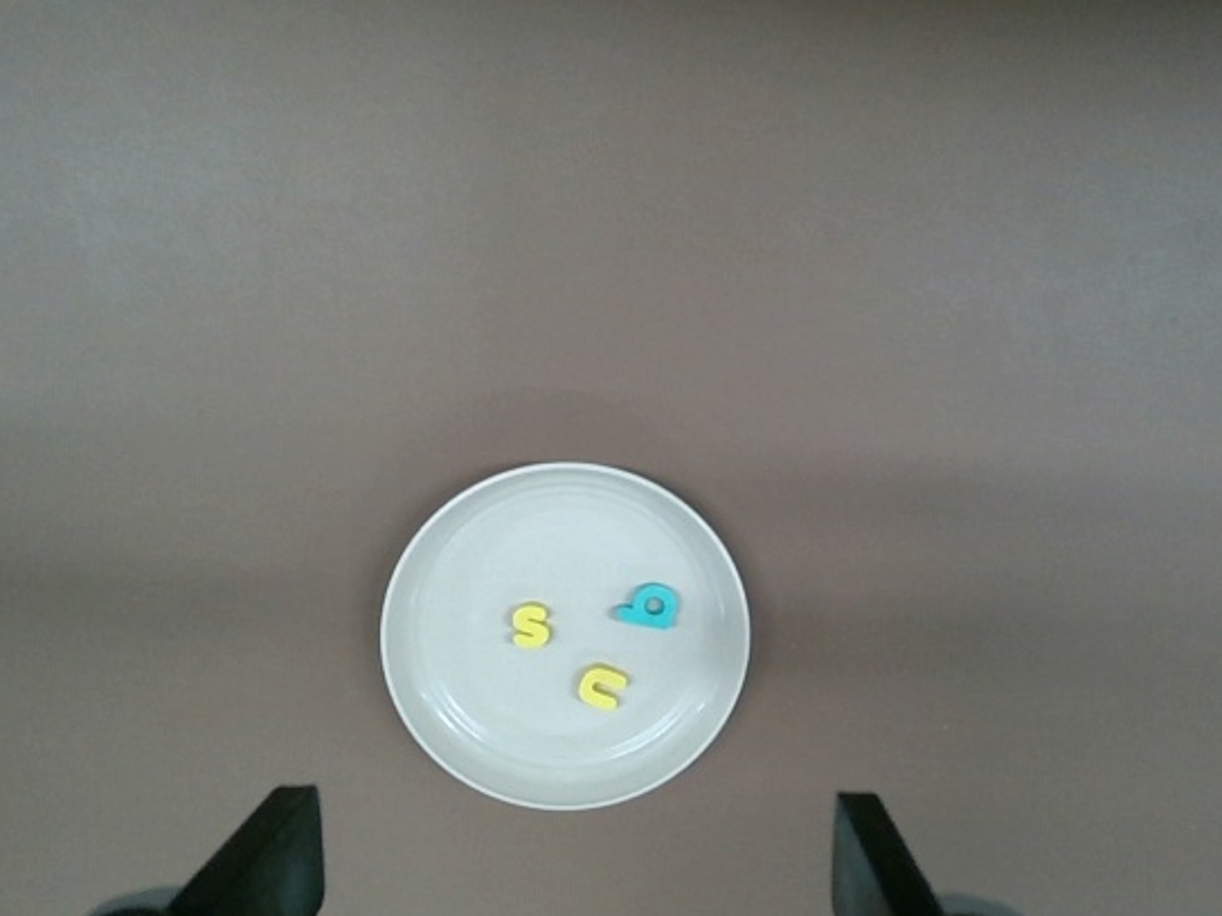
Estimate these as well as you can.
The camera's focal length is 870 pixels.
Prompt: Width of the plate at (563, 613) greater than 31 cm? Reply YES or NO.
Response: NO

